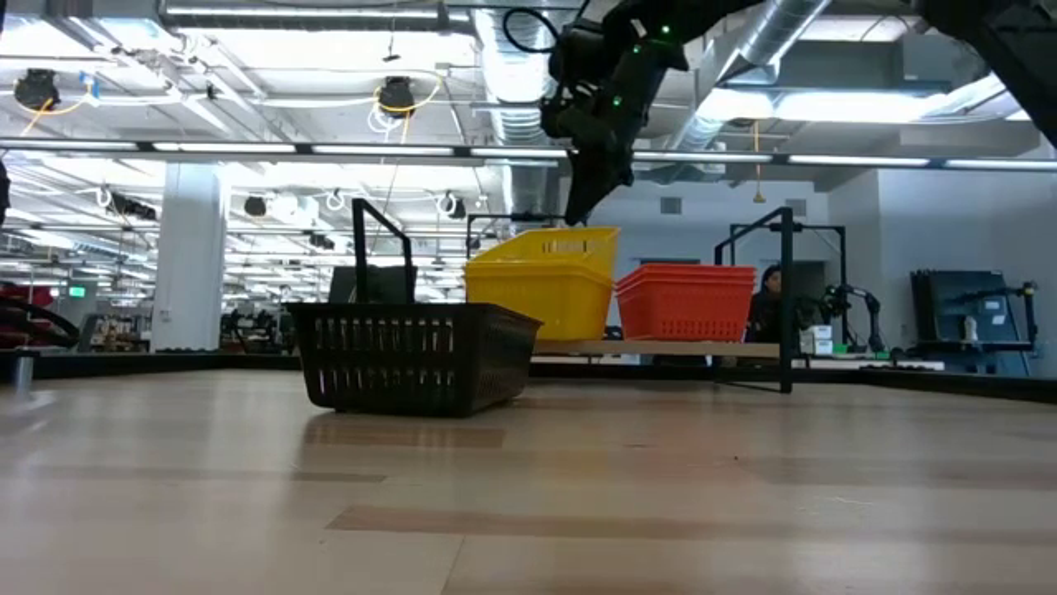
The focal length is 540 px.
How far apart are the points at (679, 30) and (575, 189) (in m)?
0.200
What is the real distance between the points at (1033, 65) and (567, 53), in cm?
41.0
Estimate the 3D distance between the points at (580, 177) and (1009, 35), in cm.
37.2
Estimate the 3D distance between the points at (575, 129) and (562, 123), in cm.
1.5
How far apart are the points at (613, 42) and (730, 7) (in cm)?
12.4
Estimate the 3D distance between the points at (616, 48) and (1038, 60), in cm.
36.5
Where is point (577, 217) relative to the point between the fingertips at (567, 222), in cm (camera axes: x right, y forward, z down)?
1.1, -0.5, -0.5
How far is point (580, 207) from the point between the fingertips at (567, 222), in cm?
2.5
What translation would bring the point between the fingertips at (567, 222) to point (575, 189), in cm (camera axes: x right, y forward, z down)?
0.8, -1.6, -3.5
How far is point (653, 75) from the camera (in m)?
0.575
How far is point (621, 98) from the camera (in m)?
0.575
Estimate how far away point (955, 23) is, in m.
0.459
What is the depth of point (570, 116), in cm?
52.4
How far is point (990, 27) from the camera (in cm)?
42.7
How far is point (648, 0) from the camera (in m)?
0.558
